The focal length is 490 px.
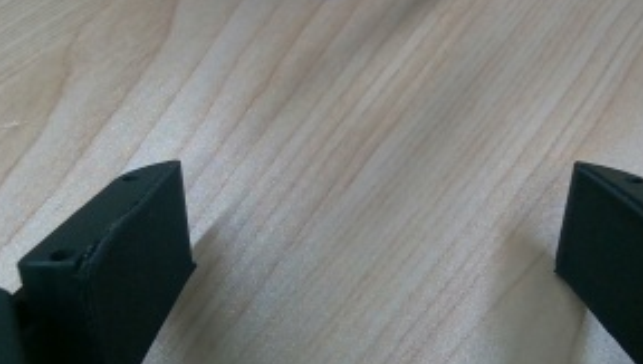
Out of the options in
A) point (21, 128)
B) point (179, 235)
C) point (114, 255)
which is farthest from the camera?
point (21, 128)

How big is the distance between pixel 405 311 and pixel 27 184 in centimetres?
9.0

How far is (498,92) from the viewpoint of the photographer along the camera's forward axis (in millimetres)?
122

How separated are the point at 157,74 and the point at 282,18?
3.7cm

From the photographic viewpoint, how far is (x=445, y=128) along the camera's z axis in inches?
4.64

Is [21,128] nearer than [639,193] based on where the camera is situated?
No

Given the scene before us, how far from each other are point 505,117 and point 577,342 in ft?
0.18

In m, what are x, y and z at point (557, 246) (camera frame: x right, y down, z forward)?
(0.051, 0.014, 0.104)

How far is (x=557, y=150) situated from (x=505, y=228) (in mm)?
25

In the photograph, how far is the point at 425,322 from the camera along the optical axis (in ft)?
0.32

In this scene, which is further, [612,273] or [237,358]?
[237,358]

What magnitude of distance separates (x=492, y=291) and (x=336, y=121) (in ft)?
0.17

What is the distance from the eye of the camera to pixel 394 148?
115mm

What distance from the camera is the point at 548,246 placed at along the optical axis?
10.4cm

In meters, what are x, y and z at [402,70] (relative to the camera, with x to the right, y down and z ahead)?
(0.021, -0.029, 0.126)

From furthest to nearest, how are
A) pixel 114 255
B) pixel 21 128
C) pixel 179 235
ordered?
pixel 21 128, pixel 179 235, pixel 114 255

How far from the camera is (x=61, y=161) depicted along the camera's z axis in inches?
4.55

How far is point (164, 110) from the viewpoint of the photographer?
0.12 metres

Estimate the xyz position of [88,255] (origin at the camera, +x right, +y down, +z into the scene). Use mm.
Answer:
(-30, 9, 63)

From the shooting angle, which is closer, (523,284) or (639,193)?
(639,193)

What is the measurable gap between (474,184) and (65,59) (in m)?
0.11

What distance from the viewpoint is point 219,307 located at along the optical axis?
10.0 cm

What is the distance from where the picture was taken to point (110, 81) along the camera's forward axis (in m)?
0.13
